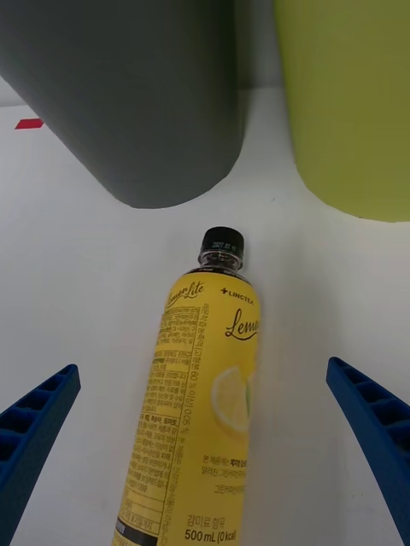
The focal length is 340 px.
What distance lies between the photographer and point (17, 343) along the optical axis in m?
0.29

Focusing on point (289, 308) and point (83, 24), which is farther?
point (289, 308)

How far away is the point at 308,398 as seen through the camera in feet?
0.71

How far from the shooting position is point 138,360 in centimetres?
25.7

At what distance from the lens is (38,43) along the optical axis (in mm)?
176

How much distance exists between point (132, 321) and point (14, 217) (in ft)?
0.68

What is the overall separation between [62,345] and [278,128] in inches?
11.31

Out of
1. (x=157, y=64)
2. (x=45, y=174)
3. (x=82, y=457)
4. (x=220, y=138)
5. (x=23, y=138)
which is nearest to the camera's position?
(x=157, y=64)

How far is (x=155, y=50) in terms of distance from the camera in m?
0.19

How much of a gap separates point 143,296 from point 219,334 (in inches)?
4.45

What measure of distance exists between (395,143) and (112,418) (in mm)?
257

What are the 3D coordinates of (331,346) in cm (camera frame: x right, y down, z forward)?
(8.7, 5.0, 22.7)

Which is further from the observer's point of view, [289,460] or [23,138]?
[23,138]

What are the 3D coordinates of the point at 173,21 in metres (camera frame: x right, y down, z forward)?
(-0.017, -0.142, 0.187)

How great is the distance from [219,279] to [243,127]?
0.21 m

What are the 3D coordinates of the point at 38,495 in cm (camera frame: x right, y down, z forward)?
(-11.5, 15.4, 23.0)

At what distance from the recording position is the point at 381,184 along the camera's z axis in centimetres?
22.4

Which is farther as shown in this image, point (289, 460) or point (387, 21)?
point (289, 460)

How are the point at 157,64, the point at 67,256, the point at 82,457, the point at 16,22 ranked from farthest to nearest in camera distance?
the point at 67,256 > the point at 82,457 > the point at 157,64 > the point at 16,22

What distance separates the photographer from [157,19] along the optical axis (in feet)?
0.59

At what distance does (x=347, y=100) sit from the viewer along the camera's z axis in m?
0.18

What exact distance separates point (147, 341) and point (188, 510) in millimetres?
130

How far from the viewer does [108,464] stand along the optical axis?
0.747ft
